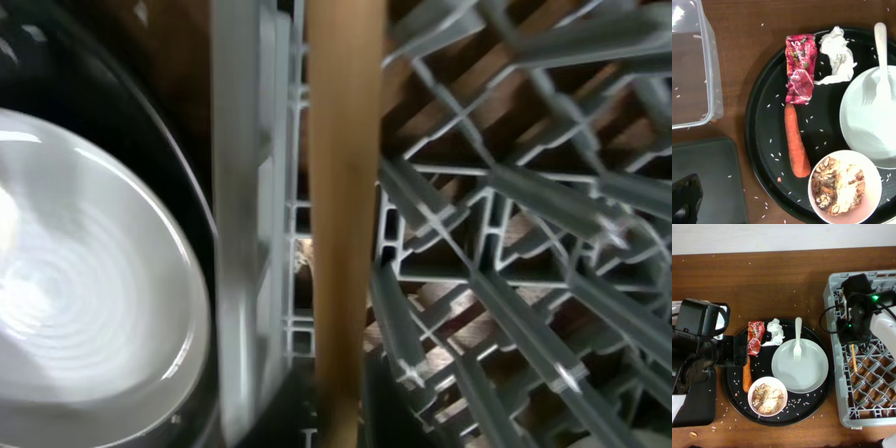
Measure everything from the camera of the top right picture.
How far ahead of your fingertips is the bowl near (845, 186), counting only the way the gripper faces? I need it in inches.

about 7.2 in

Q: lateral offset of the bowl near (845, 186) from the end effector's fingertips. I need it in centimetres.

7.7 cm right

